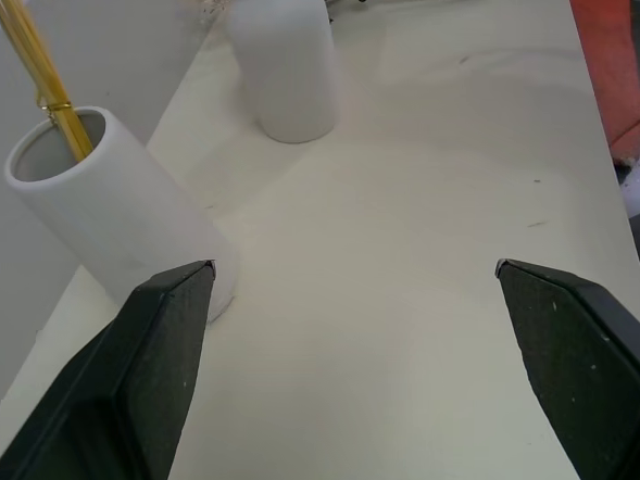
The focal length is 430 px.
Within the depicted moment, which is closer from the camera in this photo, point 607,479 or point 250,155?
point 607,479

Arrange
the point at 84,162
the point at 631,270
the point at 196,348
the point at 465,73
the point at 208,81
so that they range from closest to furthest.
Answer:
the point at 196,348 → the point at 84,162 → the point at 631,270 → the point at 465,73 → the point at 208,81

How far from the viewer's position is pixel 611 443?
2.57 inches

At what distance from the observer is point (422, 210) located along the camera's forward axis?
30.6cm

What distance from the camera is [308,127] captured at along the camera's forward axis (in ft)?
1.21

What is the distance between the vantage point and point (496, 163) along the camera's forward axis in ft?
1.03

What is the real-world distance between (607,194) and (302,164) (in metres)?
0.22

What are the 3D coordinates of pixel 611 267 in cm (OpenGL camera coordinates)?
(17.3, -1.7, -25.3)

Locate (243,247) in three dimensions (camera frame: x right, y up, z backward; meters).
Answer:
(-0.057, -0.005, -0.323)

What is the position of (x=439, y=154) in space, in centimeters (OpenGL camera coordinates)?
(9.2, 6.6, -33.2)

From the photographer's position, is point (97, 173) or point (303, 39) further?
point (303, 39)

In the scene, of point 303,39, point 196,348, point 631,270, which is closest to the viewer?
point 196,348

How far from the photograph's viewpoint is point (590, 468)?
71 mm

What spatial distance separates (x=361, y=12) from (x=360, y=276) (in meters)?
0.33

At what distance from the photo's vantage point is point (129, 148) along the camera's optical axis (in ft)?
0.71

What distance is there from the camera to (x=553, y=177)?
0.30m

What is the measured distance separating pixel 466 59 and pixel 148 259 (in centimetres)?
32.4

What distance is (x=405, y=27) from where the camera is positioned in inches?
17.10

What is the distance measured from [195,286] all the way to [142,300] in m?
0.02

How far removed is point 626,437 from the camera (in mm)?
62

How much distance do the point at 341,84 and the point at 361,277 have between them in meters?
0.21

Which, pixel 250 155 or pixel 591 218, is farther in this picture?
pixel 250 155

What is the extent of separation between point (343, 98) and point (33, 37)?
10.00 inches
